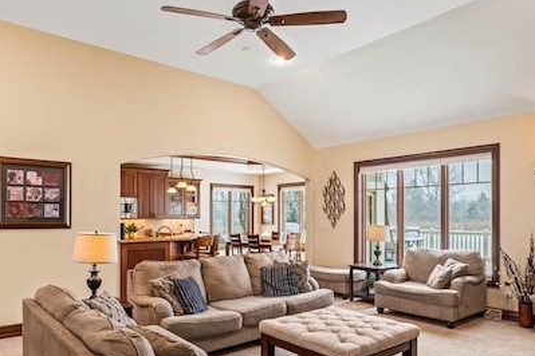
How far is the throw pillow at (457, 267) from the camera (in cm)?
535.9
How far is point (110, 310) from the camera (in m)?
2.686
